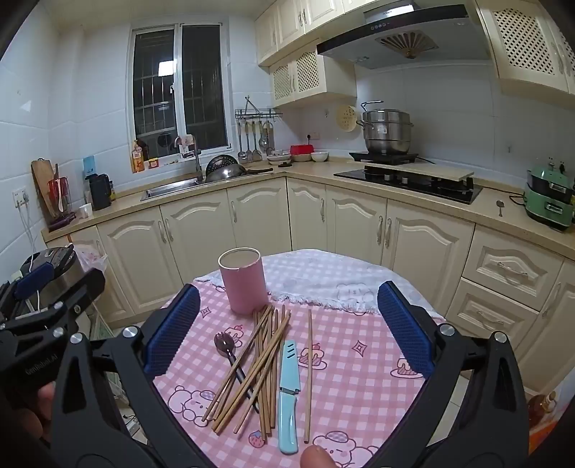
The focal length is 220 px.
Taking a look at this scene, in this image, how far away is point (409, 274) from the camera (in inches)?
34.05

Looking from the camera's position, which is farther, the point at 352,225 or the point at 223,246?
the point at 223,246

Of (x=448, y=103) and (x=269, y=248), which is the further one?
(x=269, y=248)

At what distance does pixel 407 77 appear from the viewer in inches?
41.65

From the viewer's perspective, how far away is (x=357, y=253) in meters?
1.13

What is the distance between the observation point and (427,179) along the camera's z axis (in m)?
0.90

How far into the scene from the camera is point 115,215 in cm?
97.3

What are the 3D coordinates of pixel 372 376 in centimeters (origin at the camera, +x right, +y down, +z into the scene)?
(11.8, 22.3, 24.7)

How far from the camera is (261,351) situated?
0.31 meters

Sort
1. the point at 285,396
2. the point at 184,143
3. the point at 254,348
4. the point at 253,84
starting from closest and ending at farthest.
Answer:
the point at 285,396 < the point at 254,348 < the point at 184,143 < the point at 253,84

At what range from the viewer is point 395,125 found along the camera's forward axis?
976 mm

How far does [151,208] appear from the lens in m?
1.09

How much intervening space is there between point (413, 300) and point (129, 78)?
7.216 ft

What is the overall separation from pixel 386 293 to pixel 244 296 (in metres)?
0.33

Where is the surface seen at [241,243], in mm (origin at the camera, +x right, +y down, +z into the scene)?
(-328, 152, 1486)

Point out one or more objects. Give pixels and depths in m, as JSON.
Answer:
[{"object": "metal fork", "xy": [225, 347], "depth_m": 0.311}, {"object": "chopsticks", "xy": [262, 364], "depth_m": 0.278}, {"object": "white fringed cloth", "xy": [323, 280], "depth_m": 0.483}, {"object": "light blue knife", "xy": [289, 389], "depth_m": 0.238}, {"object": "pink holder", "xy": [244, 284], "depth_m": 0.376}, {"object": "round table", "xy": [359, 345], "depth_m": 0.307}]

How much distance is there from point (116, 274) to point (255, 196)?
1.06 meters

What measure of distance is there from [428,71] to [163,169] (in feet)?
6.70
